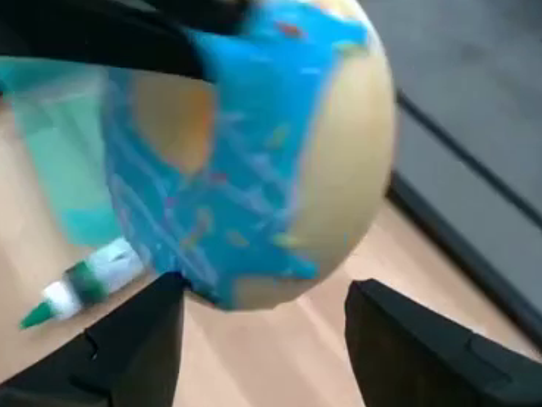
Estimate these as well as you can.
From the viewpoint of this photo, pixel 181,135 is 95 millimeters away.
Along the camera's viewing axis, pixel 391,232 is 478 millimeters out.
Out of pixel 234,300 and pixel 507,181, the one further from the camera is pixel 507,181.
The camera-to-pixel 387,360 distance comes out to 86 millimeters.
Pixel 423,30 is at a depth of 2405 millimeters.
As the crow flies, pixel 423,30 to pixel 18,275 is 2423 millimeters.
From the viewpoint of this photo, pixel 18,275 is 356 millimeters away.
